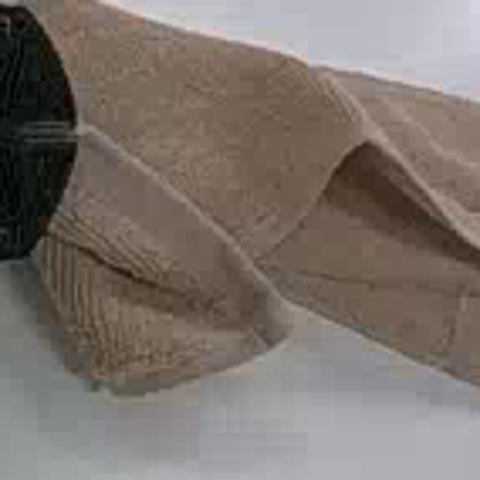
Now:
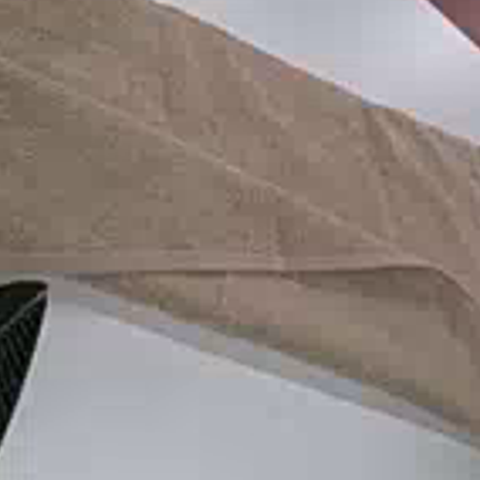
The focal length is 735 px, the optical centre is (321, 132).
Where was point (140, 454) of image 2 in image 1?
out of view
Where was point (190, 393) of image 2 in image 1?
out of view
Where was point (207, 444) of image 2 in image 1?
out of view
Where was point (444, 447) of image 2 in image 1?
out of view
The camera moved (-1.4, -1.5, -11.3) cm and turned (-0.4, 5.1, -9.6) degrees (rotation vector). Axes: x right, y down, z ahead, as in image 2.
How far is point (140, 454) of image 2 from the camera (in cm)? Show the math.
Match in image 1: out of view, so can't triangulate
Estimated depth ≈ 31.2 cm
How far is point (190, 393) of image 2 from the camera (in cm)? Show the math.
Match in image 1: out of view, so can't triangulate
Estimated depth ≈ 34.6 cm
